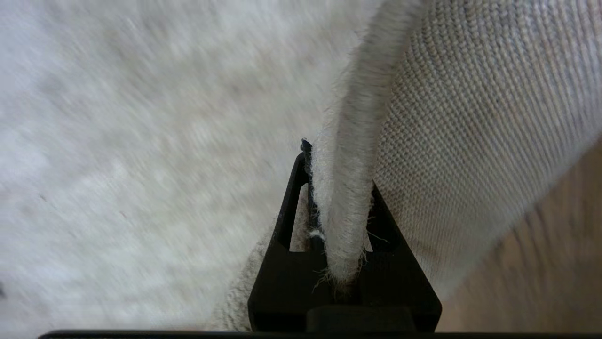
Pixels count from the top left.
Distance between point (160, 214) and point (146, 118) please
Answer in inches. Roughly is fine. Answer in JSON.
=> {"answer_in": 5}
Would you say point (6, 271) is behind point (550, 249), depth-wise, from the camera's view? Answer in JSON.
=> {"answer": true}
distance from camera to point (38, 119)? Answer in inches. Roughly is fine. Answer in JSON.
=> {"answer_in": 13}
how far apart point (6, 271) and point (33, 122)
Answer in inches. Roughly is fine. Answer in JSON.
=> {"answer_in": 12}
